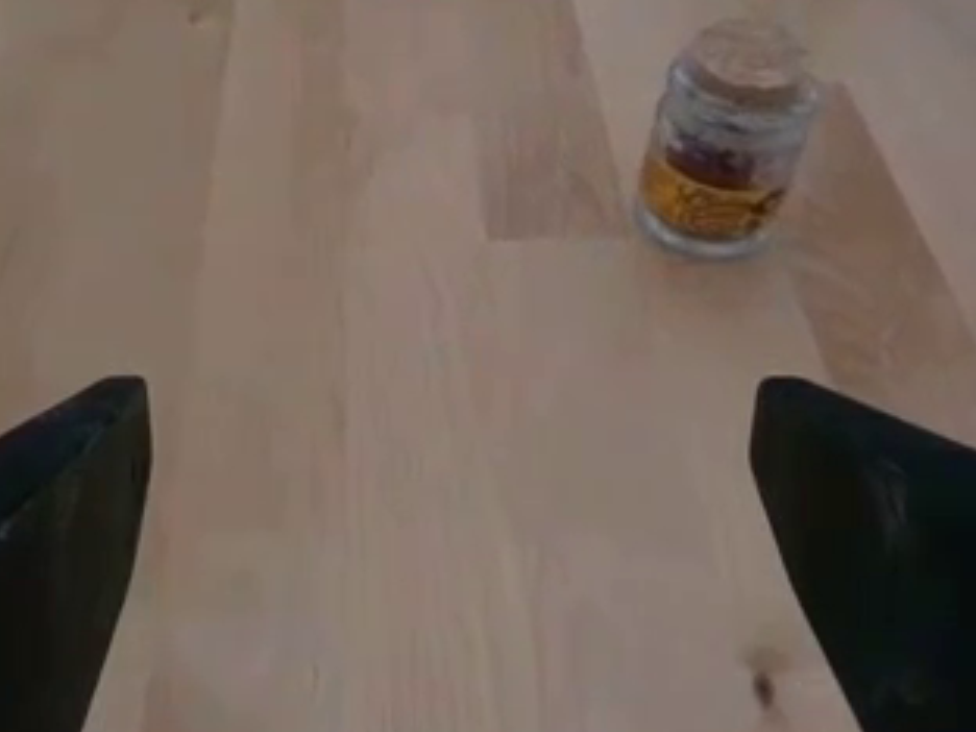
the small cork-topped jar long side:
6.5 centimeters
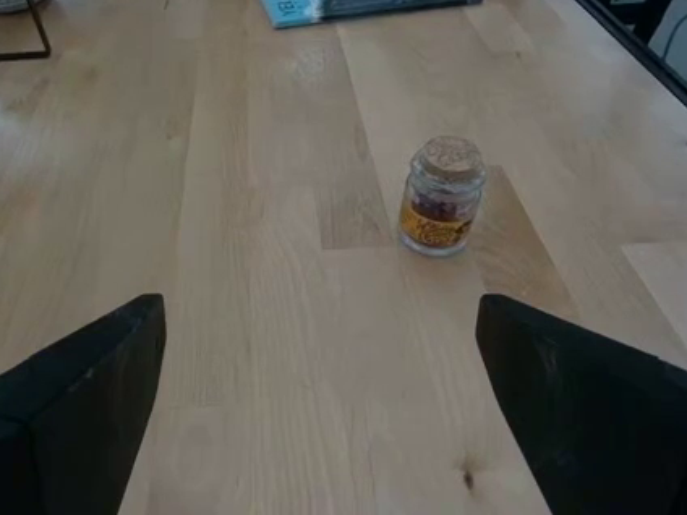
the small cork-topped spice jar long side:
6.5 centimeters
